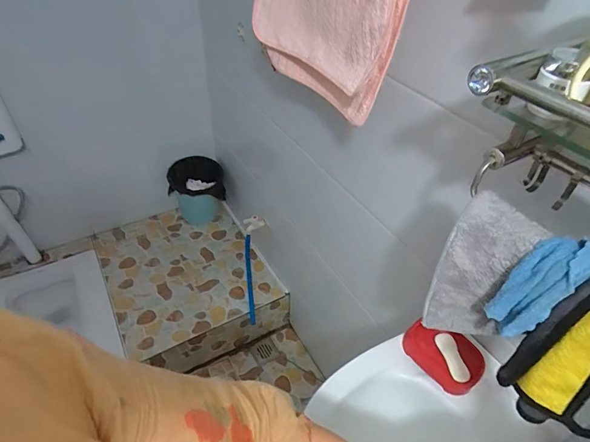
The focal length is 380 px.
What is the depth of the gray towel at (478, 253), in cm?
43.8
